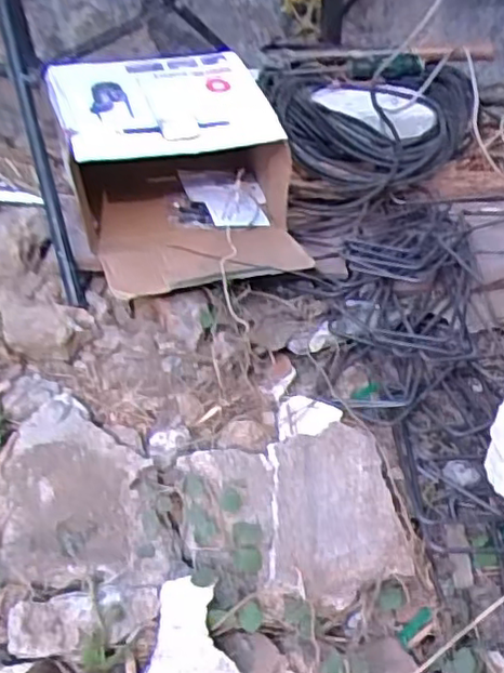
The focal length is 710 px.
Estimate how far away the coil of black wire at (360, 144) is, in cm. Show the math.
Edges: (271, 106), (472, 89)
Actual span ≈ 27.7 cm
Span in the image = √((472 - 271)² + (106 - 89)²) = 202 px
Distance = focal length × actual span / span in the image = 710 × 27.7 / 202 = 97.4 cm
